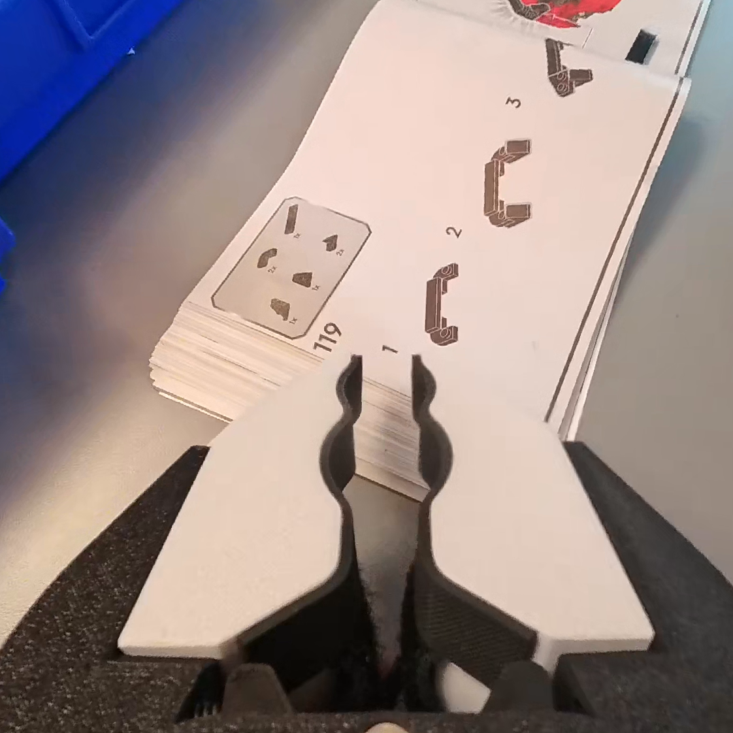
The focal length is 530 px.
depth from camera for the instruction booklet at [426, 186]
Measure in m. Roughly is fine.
0.20 m
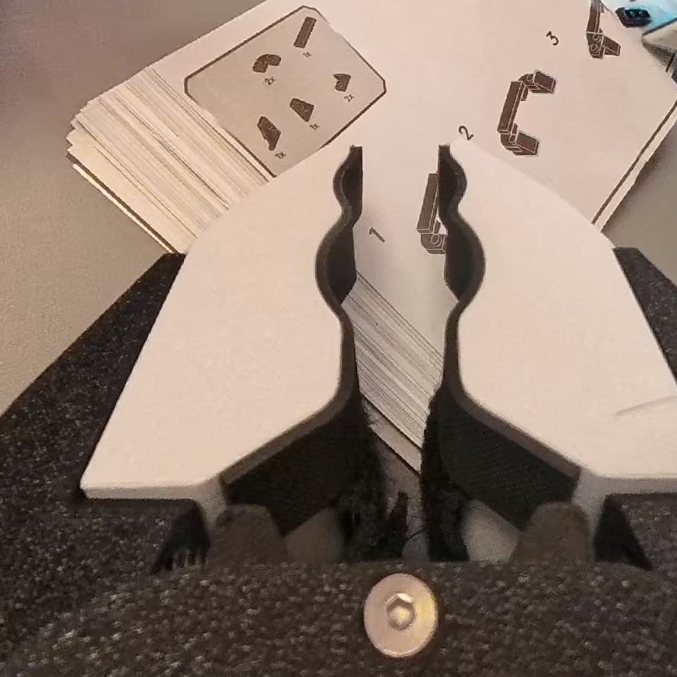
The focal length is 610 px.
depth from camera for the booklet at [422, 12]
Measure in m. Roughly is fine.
0.18 m
